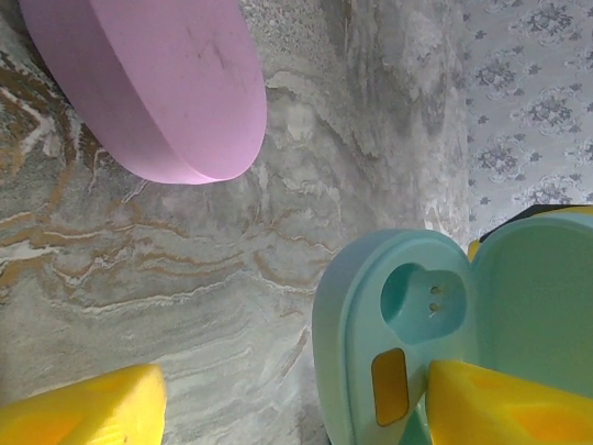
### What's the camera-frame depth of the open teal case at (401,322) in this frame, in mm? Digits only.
95

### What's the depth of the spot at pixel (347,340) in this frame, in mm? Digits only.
81

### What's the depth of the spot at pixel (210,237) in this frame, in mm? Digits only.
127

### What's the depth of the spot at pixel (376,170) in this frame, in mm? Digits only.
256

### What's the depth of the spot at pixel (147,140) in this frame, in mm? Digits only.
82

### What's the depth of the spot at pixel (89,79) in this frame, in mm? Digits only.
77

